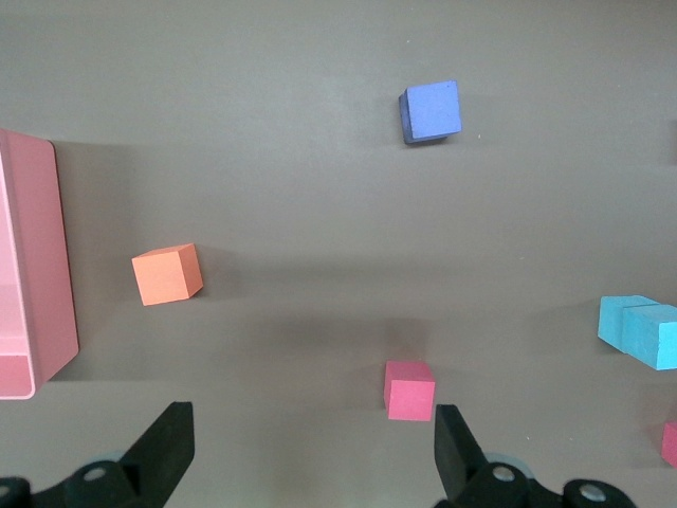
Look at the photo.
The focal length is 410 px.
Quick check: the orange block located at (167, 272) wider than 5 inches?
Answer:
no
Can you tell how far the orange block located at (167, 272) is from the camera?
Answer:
That's 50.8 centimeters.
